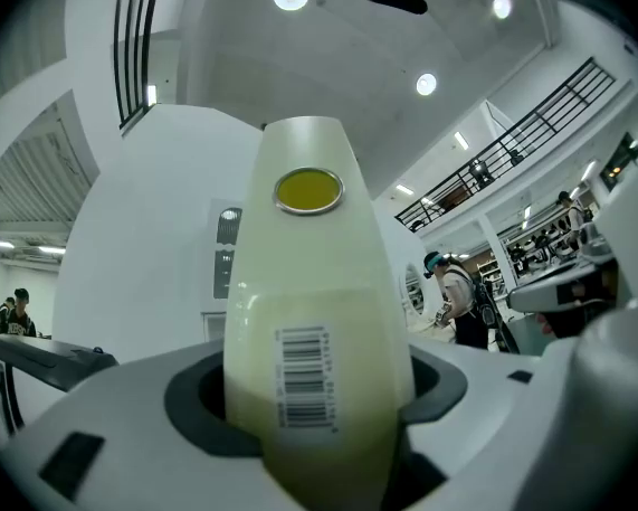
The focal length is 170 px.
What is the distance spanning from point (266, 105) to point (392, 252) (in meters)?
3.835

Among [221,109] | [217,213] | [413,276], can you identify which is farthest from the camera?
[221,109]

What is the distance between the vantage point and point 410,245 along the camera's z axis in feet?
7.575

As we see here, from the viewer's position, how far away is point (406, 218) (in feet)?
13.529

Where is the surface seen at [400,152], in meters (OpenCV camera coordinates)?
(2.251, -2.807, 3.910)

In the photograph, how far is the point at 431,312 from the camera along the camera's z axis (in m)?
1.817

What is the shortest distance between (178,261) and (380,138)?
4823 mm

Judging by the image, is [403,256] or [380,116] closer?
[403,256]

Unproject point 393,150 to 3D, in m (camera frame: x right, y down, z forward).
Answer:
(2.046, -2.840, 3.891)

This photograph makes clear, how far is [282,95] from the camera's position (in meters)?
2.632

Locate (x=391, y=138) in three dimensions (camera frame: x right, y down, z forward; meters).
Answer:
(1.898, -3.032, 3.620)

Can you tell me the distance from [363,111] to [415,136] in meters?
1.553

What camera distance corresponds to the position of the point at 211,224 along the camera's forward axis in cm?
81.1

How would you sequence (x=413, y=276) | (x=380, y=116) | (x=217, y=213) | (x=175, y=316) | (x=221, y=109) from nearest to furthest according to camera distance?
(x=175, y=316) → (x=217, y=213) → (x=413, y=276) → (x=221, y=109) → (x=380, y=116)

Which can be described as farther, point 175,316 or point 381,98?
point 381,98

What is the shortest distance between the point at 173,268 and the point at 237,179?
2.754 ft

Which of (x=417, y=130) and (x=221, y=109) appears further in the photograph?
(x=417, y=130)

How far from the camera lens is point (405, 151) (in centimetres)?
385.5

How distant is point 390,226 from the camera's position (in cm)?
223.4

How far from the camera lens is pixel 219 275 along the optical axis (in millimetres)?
743

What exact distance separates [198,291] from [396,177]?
5193 millimetres

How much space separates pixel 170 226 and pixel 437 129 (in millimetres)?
5364

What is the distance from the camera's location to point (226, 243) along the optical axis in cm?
81.5
